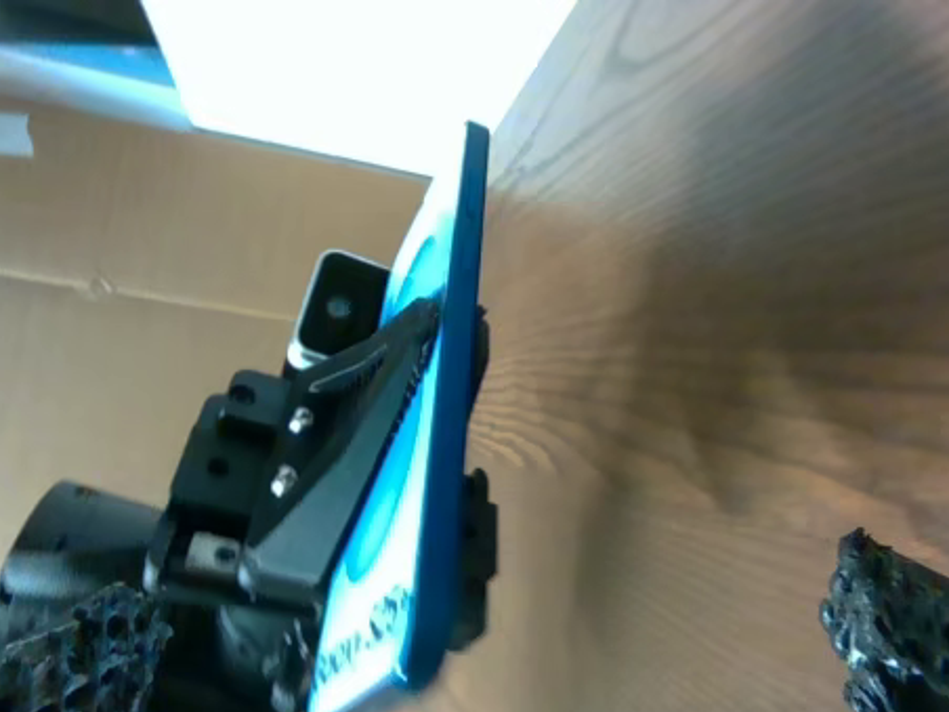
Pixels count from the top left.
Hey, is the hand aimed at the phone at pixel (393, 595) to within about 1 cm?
no
